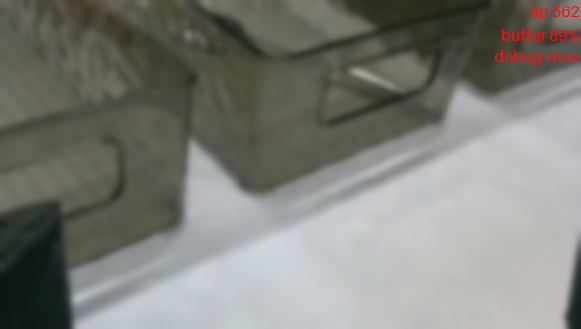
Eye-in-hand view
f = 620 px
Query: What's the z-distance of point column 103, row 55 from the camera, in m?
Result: 0.296 m
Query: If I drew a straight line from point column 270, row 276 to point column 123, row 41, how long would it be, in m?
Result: 0.123 m
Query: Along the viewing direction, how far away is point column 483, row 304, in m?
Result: 0.266 m
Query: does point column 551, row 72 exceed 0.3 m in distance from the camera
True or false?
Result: True
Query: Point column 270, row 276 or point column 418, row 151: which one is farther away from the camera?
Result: Point column 418, row 151
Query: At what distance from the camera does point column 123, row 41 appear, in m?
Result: 0.275 m
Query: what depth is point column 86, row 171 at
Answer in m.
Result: 0.295 m
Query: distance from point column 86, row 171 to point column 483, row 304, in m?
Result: 0.193 m
